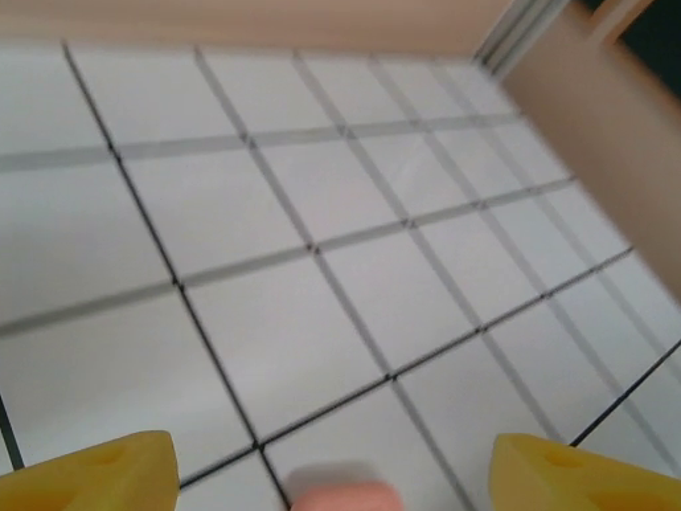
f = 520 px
Prompt: Range to the surface at (192,440), in mm? Answer in a sentence.
Response: The surface at (192,440) is at a depth of 250 mm.

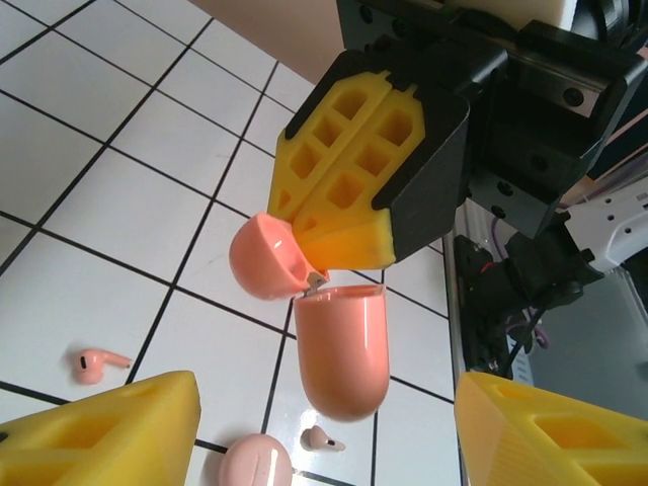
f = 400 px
Prompt: Range to the surface at (172,260), in mm? Answer in a sentence.
Response: The surface at (172,260) is at a depth of 321 mm.

